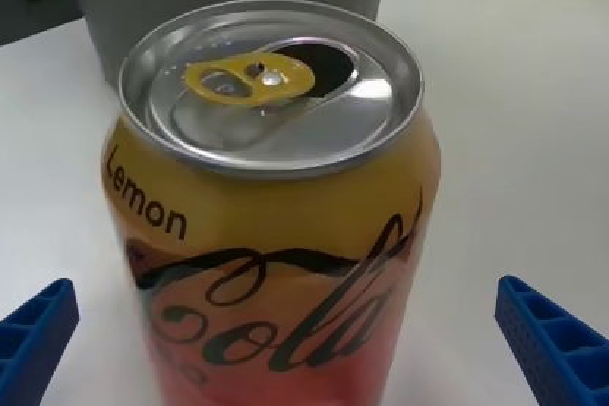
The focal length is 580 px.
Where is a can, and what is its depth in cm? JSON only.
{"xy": [271, 210], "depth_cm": 9.0}
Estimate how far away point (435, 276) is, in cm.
22.1
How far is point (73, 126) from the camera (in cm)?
28.8
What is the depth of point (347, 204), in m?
0.092
